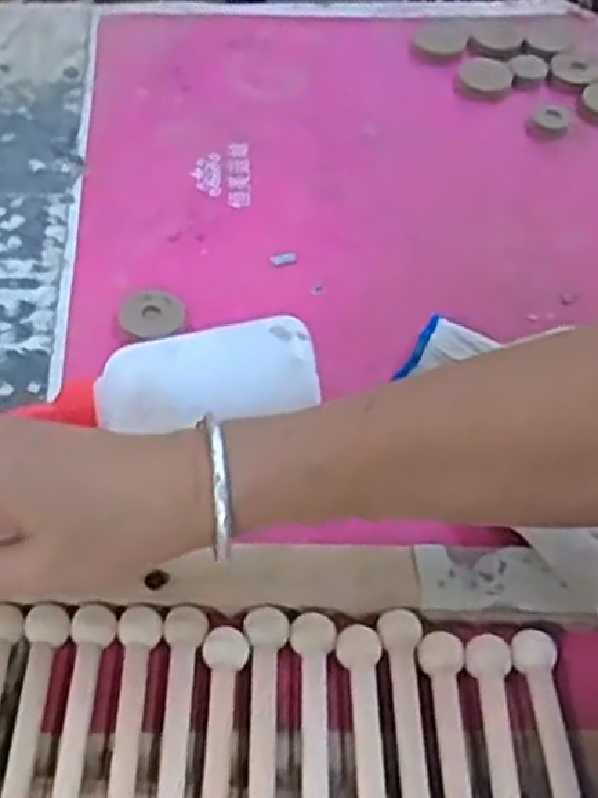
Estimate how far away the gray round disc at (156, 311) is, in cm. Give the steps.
Edges: (117, 314), (187, 314)
Physical span ≈ 3.7 cm
Span in the image = 187 - 117 = 70 px
Focal length ≈ 1000 px
Distance = focal length × physical span / span in the image = 1000 × 3.7 / 70 = 52.9 cm
